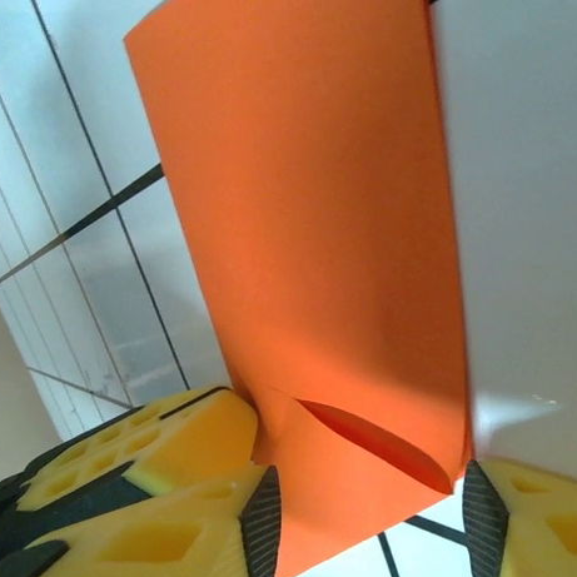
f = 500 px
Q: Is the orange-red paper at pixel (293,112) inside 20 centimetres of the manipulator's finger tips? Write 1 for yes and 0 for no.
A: 1
